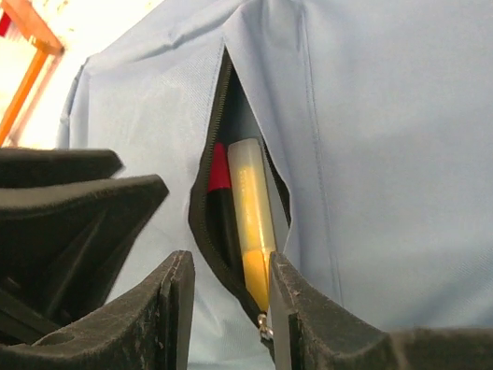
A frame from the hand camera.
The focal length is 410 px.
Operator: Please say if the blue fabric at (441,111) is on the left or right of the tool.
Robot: Easy: right.
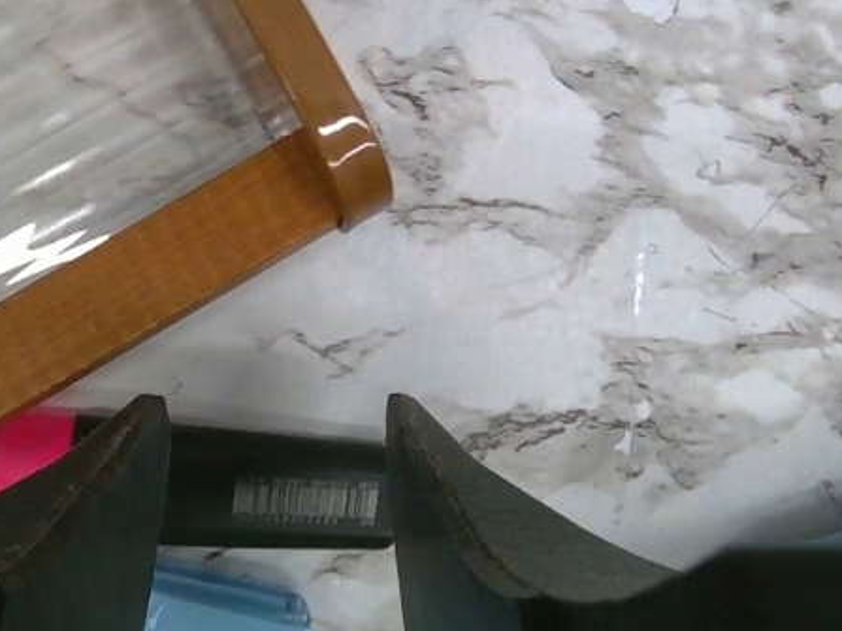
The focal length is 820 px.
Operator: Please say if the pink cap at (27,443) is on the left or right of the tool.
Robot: Easy: left.
